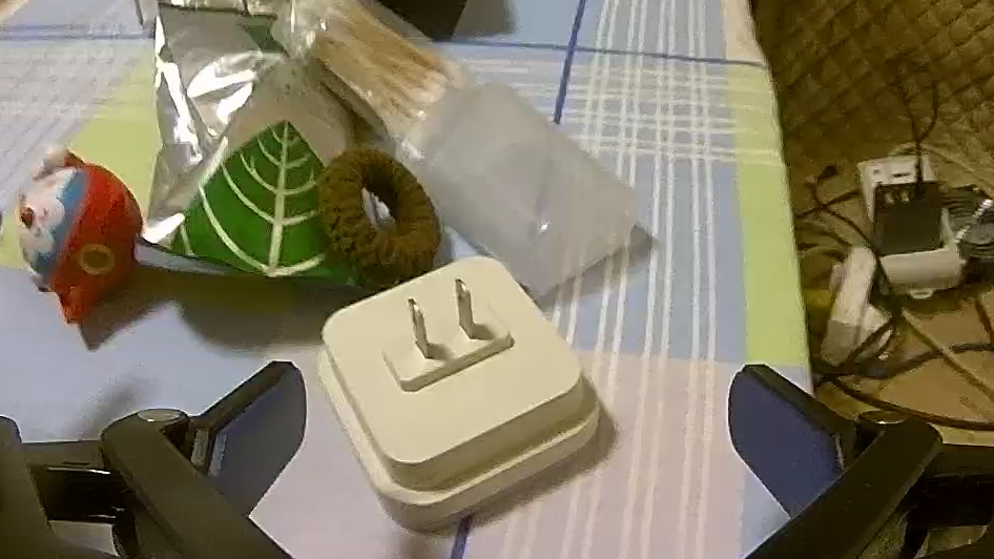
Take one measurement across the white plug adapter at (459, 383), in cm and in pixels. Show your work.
Physical size ≈ 6.2 cm
Opposite edges: (349, 439), (558, 334)
Size in pixels = √((558 − 349)² + (439 − 334)²) = 234 px
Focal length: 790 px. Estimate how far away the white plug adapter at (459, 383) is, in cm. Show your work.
Depth = focal length × physical size ÷ size in pixels = 790 × 6.2 ÷ 234 = 20.9 cm
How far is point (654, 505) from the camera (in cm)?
19.5
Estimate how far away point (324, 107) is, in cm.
29.0
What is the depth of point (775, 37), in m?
0.744
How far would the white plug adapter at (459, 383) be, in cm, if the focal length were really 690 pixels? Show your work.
Depth = focal length × physical size ÷ size in pixels = 690 × 6.2 ÷ 234 = 18.3 cm
